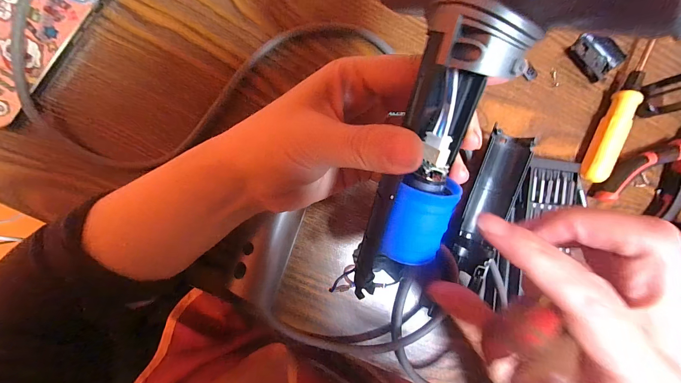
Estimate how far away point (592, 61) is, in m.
0.259
